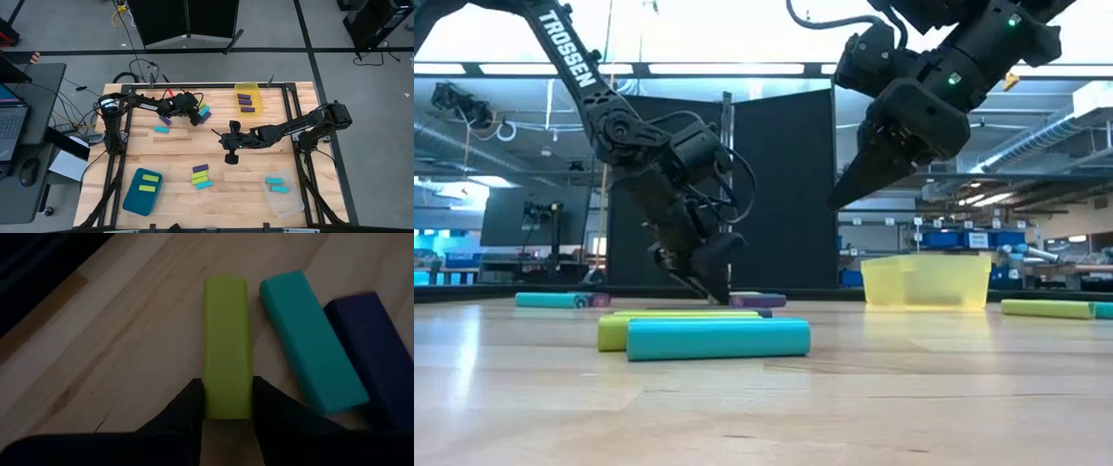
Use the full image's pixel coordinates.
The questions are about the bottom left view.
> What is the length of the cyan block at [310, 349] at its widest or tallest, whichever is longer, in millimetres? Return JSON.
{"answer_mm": 70}
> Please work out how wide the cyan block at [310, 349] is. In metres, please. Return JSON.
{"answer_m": 0.024}
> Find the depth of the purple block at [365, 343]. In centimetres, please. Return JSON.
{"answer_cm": 9.3}
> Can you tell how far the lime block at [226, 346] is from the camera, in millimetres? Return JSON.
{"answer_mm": 99}
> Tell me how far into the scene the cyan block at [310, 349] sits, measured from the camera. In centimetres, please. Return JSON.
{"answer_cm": 9.4}
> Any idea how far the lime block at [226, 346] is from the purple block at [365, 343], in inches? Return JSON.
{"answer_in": 2.5}
